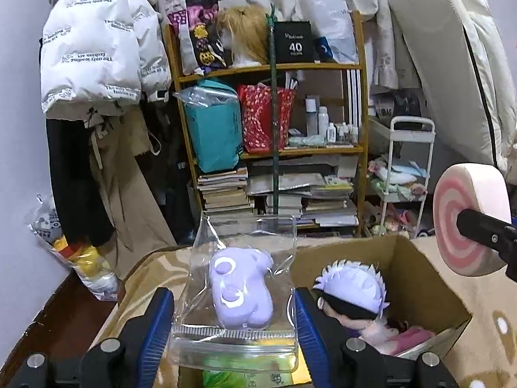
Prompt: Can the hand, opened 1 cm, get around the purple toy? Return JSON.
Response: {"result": false}

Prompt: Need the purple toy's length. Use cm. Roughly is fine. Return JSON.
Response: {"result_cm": 4}

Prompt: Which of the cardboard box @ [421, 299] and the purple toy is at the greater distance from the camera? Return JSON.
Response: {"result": "cardboard box"}

